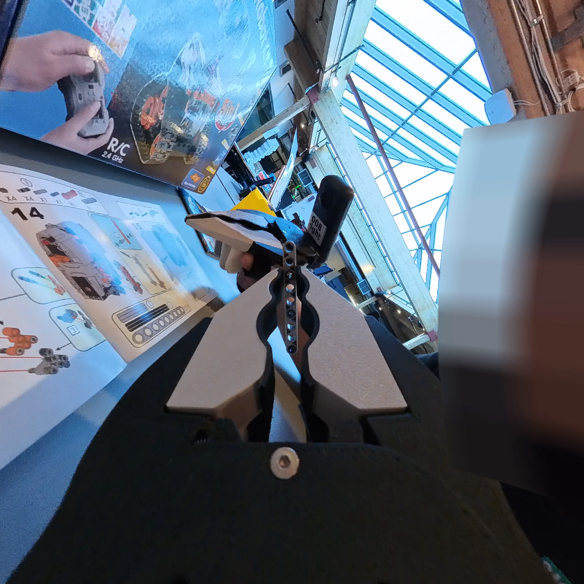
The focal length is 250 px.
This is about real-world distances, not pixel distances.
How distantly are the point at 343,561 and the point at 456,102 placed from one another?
7.111 m

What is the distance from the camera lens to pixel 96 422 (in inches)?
4.48

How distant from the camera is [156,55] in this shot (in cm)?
17.4

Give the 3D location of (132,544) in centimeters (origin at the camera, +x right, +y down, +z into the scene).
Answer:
(-2.6, 4.2, 4.0)

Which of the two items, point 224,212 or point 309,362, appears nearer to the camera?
point 309,362

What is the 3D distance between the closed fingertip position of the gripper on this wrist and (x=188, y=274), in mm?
163

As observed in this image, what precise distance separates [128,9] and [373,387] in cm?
23.3

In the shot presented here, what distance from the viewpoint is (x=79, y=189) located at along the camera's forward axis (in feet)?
0.578

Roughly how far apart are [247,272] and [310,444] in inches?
9.39

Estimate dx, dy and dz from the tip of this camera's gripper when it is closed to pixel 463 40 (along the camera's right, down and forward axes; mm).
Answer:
(2825, -4141, 3892)

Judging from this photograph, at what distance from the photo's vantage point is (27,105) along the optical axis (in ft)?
0.415

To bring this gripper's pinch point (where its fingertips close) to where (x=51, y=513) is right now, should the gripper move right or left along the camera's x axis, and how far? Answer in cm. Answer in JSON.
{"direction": "left", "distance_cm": 8.4}

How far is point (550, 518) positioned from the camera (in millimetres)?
180

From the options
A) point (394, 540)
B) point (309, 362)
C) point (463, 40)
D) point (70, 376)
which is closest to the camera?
point (394, 540)

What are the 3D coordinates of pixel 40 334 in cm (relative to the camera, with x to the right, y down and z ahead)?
(-10.1, 1.7, 9.8)

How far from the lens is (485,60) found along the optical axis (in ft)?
6.621

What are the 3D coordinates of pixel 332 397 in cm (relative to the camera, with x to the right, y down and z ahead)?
(1.1, 2.9, 6.7)

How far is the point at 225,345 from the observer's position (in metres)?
0.083

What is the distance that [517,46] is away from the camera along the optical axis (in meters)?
1.855

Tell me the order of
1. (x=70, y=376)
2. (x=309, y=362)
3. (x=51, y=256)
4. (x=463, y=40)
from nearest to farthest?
(x=309, y=362)
(x=70, y=376)
(x=51, y=256)
(x=463, y=40)

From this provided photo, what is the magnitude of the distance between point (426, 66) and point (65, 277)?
6.991m

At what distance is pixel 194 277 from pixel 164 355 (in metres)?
0.214

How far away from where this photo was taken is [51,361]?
98 mm

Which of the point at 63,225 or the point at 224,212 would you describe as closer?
the point at 63,225

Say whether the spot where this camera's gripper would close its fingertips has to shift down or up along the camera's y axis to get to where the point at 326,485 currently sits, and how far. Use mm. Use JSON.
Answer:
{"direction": "down", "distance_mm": 51}

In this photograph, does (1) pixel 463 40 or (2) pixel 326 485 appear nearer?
(2) pixel 326 485
